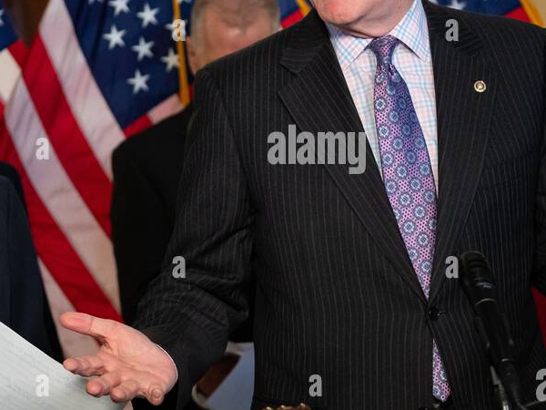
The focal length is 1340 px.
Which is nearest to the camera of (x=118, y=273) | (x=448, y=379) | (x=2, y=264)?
(x=448, y=379)

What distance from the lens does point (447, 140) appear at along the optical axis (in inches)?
87.7

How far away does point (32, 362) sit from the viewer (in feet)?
7.30

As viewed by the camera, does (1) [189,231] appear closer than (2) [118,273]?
Yes

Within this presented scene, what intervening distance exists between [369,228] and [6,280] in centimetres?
92

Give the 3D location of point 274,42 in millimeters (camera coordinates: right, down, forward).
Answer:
(3, -291, 2397)

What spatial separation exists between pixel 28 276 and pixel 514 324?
111 centimetres

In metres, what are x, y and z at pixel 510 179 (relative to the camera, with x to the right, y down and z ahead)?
(0.40, -0.04, 2.24)

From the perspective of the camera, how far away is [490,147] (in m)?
2.24

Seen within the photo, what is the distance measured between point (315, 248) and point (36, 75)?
9.13ft

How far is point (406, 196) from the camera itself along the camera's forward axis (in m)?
2.23

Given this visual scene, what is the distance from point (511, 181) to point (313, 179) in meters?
0.34

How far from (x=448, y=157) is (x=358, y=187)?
16cm

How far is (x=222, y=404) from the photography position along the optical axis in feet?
12.2

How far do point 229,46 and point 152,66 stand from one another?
2.75 ft

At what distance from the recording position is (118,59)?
4840 millimetres

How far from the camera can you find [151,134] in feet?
13.5

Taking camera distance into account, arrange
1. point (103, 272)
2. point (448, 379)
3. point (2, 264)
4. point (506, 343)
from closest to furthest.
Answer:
point (506, 343)
point (448, 379)
point (2, 264)
point (103, 272)

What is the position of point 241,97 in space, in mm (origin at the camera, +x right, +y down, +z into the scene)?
(-54, -187, 2326)

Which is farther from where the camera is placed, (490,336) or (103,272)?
(103,272)

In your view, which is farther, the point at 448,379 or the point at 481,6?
the point at 481,6

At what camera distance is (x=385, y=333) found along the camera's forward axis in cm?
218

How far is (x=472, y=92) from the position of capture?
7.46 ft
